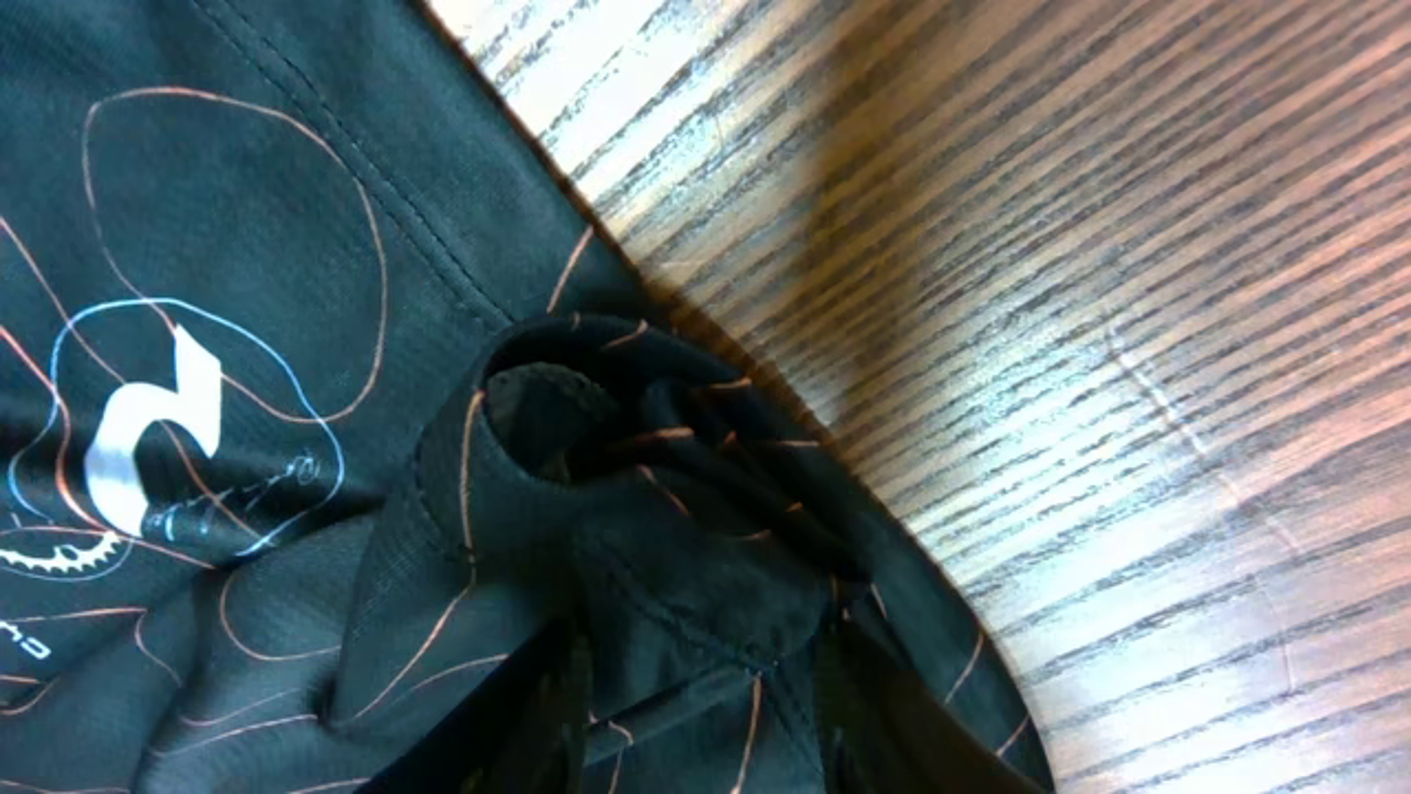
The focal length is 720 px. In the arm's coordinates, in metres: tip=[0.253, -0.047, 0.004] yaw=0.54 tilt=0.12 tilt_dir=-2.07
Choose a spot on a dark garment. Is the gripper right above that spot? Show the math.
Dark garment: at (393, 486)
Where the gripper would land: (701, 630)
Gap right in the image ≈ -0.047 m
Gap up in the image ≈ 0.013 m
Image right, in the arm's axes = (cos(yaw), sin(yaw)) = (cos(0.54), sin(0.54)) = (0.858, 0.514)
Image up, in the arm's axes = (-sin(yaw), cos(yaw)) = (-0.514, 0.858)
Move = gap right · image right + gap up · image up = -0.047 · (0.858, 0.514) + 0.013 · (-0.514, 0.858) = (-0.047, -0.013) m
Target = tip + move = (0.253, -0.047) + (-0.047, -0.013) = (0.206, -0.060) m
Length of the move = √((-0.047)² + (-0.013)²) = 0.049 m
Lined up (within 0.02 m)? 0.049 ≥ 0.02, so no
